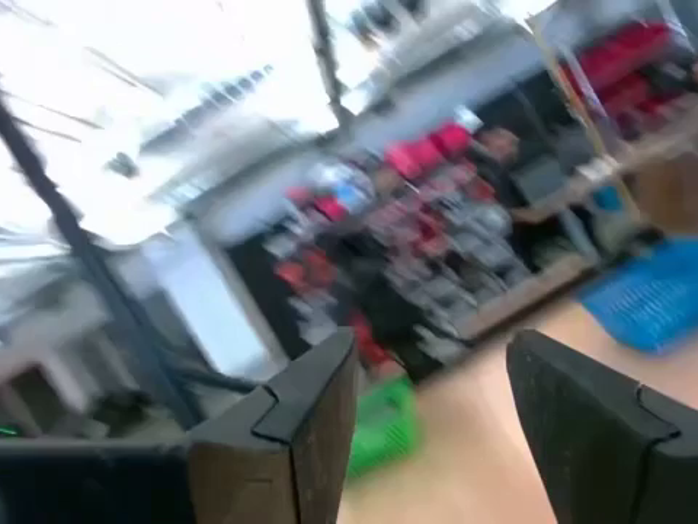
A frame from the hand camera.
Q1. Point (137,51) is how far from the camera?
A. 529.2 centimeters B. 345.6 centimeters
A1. B.

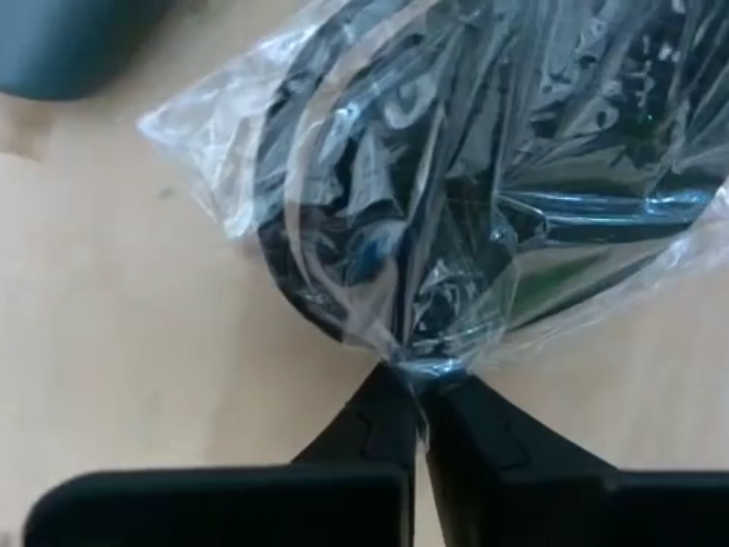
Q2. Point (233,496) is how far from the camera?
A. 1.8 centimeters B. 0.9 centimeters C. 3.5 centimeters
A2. C.

